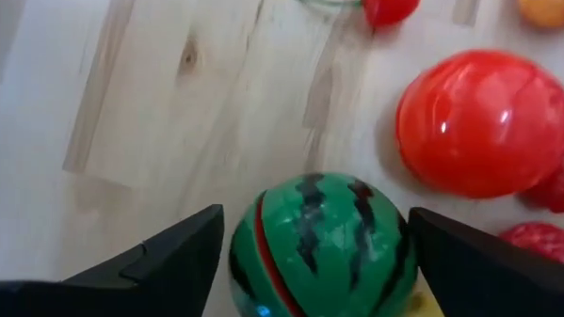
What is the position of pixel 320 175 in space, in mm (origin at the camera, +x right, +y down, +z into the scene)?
(13, 6, 103)

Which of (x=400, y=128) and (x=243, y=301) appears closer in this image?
(x=243, y=301)

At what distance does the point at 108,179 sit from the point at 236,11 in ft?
0.329

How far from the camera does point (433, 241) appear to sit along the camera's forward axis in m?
0.089

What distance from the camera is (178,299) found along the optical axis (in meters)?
0.073

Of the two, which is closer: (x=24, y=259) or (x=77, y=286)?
(x=77, y=286)

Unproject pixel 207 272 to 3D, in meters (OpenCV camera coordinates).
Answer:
(-0.022, 0.034, 0.091)

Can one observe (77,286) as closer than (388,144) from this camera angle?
Yes

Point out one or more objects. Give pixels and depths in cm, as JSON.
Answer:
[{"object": "watermelon", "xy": [320, 242], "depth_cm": 8.3}]

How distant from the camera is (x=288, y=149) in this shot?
0.456 ft

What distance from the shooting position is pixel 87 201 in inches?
5.71

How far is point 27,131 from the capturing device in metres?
0.151

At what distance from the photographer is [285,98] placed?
141 millimetres

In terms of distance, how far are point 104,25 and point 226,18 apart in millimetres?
61

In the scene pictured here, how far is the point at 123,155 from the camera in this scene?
146 mm

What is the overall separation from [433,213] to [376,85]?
6.6 cm

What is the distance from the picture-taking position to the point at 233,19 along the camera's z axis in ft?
0.483

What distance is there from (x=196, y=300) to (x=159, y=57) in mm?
114
